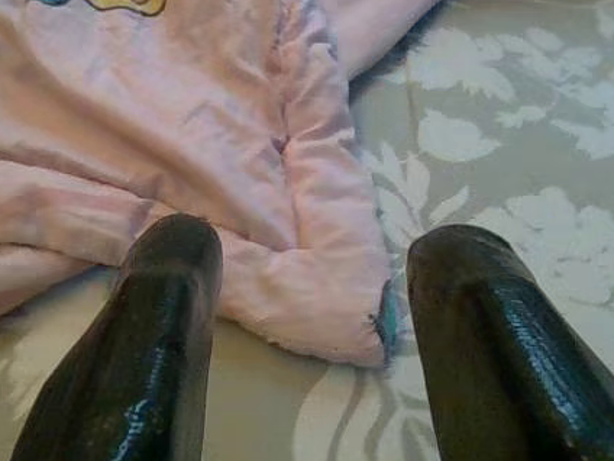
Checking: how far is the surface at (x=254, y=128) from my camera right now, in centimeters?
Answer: Depth: 33.0 cm.
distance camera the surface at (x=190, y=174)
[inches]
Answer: 11.7 in.
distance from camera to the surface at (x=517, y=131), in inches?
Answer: The depth is 15.2 in.
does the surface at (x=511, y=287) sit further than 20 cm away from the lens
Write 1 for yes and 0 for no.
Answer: 0
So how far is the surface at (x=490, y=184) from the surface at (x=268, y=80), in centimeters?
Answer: approx 14.7 cm
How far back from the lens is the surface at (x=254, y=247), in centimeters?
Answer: 28.5 cm.
